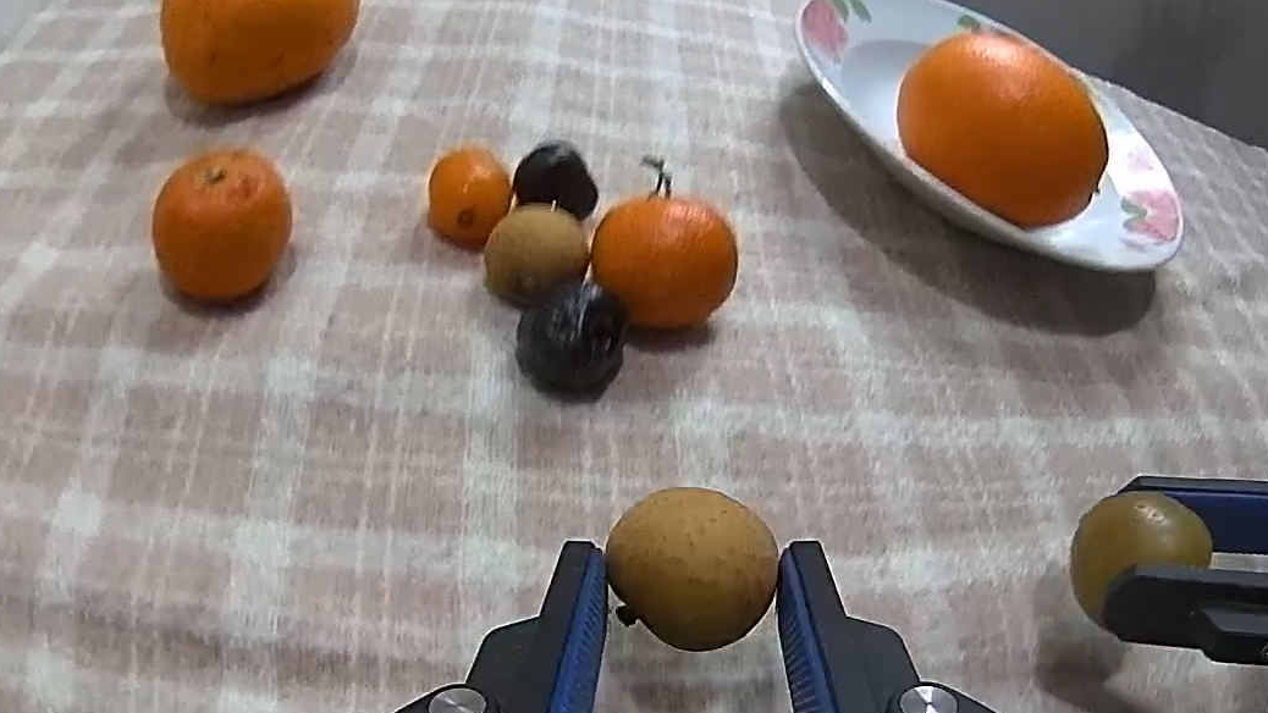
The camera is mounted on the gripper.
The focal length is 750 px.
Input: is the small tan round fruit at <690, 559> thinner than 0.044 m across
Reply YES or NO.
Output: YES
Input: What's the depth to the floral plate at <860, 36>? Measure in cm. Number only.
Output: 29.5
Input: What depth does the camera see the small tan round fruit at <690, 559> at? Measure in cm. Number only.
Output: 11.3
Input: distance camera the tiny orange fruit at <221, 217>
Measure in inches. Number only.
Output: 5.9
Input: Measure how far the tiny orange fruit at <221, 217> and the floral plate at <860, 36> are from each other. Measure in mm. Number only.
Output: 257
